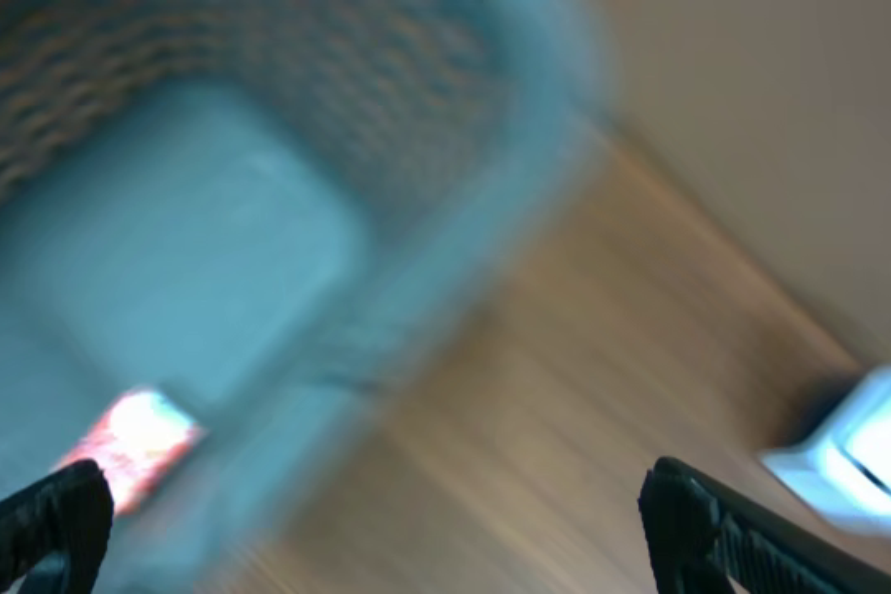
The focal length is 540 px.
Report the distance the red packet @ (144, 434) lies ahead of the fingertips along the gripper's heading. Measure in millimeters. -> Roughly 228 millimeters.
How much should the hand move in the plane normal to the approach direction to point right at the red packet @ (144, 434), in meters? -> Move 0.168 meters left and 0.183 meters down.
